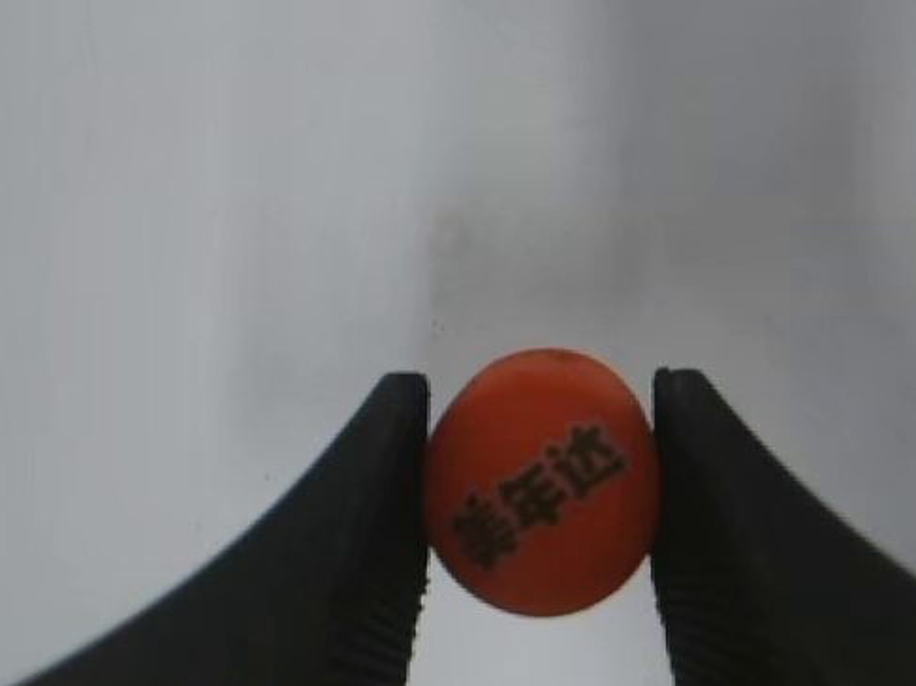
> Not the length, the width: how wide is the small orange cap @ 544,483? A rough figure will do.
3 cm
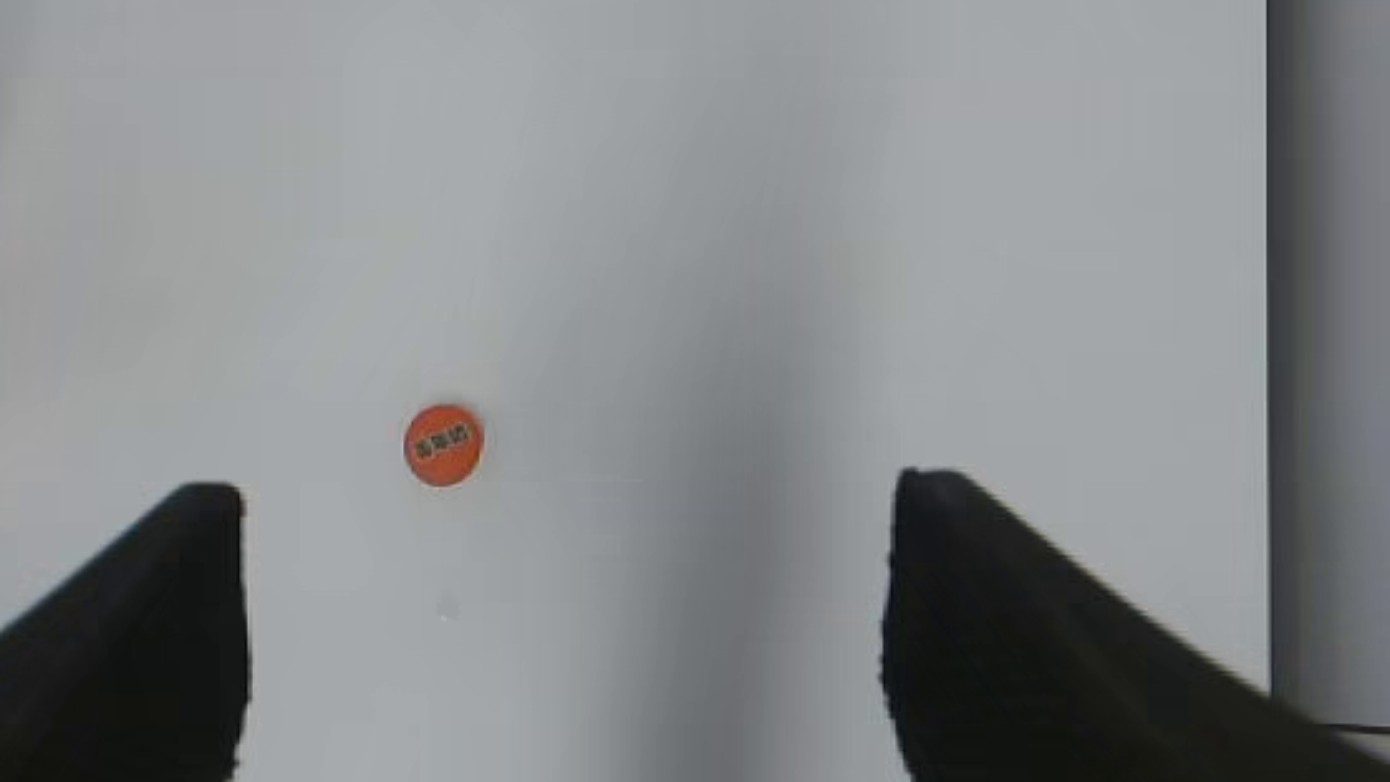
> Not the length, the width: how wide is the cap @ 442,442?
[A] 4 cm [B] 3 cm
B
